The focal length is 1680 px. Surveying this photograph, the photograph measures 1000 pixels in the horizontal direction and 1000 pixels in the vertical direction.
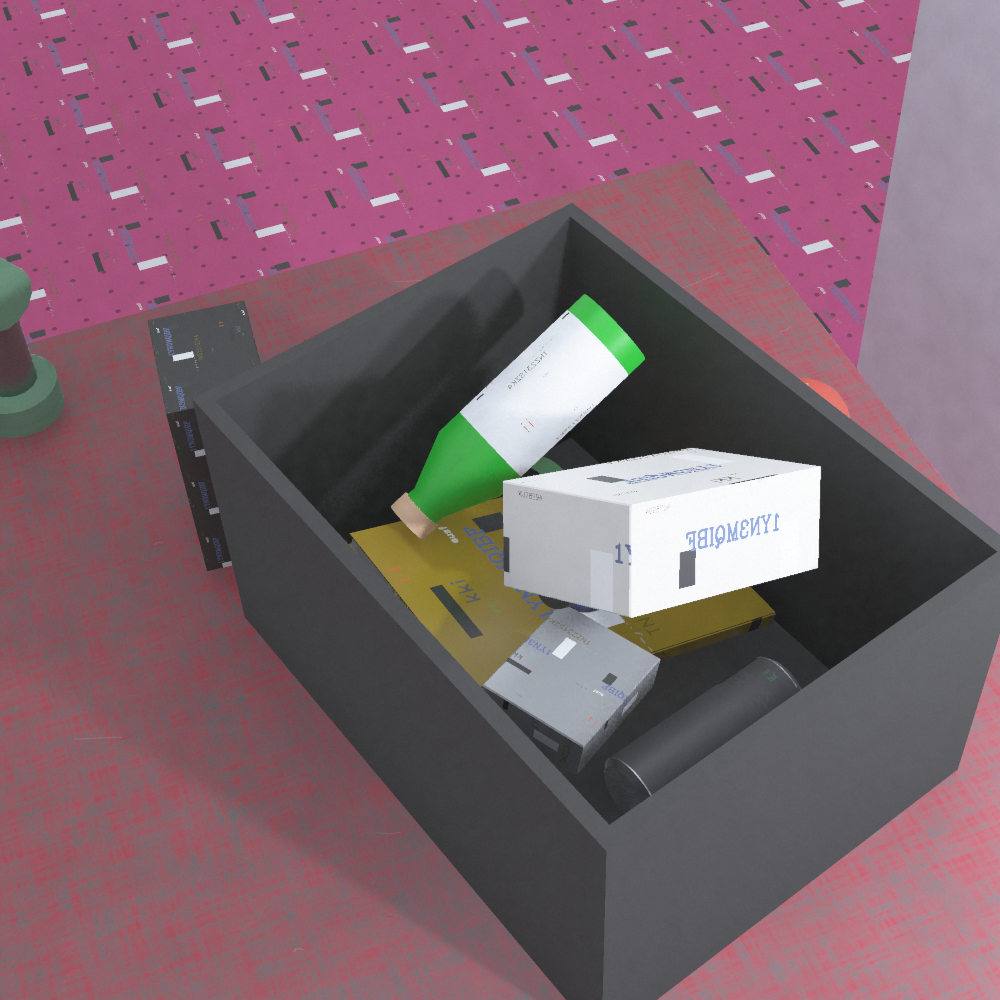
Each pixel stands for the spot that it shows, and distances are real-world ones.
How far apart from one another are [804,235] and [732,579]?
164.0 cm

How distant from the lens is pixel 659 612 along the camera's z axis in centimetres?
108.3

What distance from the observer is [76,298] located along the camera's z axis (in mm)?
2436

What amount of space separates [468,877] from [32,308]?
5.274 ft

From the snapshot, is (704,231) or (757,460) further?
(704,231)

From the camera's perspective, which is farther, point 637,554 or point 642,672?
point 642,672

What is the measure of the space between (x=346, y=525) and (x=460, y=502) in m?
0.157

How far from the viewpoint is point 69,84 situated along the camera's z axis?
9.164ft

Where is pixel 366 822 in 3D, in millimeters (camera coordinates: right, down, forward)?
(-86, 208, 1087)

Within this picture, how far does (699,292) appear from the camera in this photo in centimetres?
141.4

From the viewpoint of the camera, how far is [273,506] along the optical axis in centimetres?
100.5

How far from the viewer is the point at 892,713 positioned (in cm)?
95.6

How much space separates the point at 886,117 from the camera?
265.7 cm

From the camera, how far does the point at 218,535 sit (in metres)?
1.206

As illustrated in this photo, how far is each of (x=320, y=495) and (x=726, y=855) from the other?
39.1 cm

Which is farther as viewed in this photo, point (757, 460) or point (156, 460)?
point (156, 460)

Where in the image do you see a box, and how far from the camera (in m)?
(660, 529), 0.878 m

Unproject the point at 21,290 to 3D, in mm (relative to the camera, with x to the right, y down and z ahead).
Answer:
(-354, -155, 1248)
